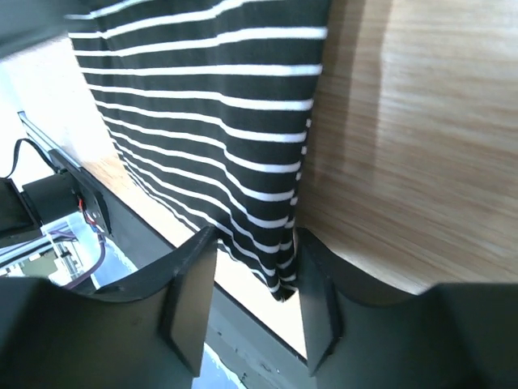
Q1. Ignoring left-right and up-down, how far ahead of the fingers along the tool axis is the striped cloth seen at (202,85) (inches)? Reply in plain English.
A1. Along where the gripper points, the separation between its tips and the striped cloth seen at (202,85) is 1.5 in.

Q2. Checking alignment with the striped cloth seen at (202,85): does the arm go left or right? Reply in plain English.
A2. With the gripper as reference, the striped cloth seen at (202,85) sits to the left.

